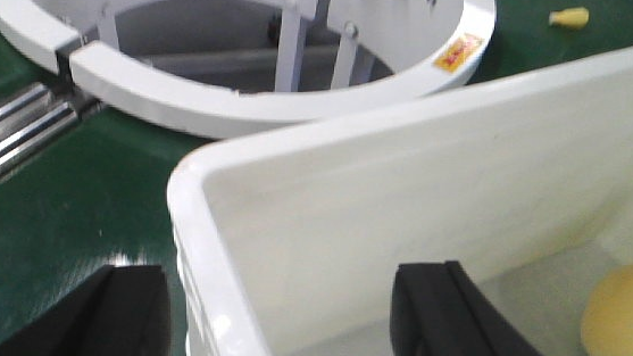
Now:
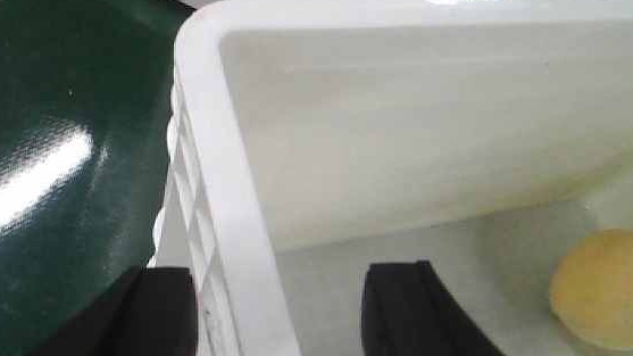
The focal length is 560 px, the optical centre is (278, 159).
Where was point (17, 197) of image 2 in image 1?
hidden
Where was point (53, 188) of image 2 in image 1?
hidden
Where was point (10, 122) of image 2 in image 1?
[51, 269]
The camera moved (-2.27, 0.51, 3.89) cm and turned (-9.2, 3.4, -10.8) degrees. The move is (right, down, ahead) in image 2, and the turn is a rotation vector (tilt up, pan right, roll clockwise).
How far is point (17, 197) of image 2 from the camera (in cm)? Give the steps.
In image 1: hidden, so can't triangulate
Depth ≈ 37.7 cm
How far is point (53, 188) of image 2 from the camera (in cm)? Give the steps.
In image 1: hidden, so can't triangulate
Depth ≈ 38.6 cm
